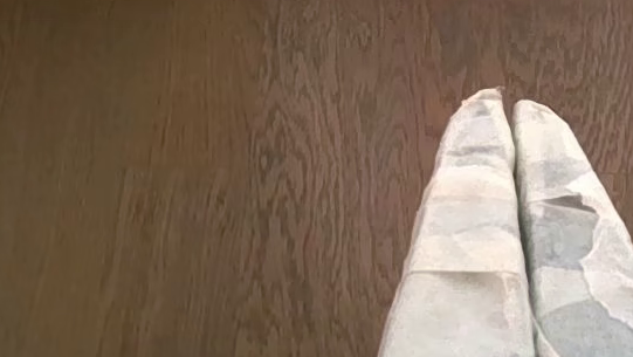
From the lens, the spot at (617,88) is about 761 mm away.
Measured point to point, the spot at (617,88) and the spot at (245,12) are 413 mm apart.
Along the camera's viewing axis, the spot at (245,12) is 851 mm out.
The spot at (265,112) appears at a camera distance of 809 mm.
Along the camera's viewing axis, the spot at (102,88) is 843 mm out.
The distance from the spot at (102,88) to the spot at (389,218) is 337 mm.
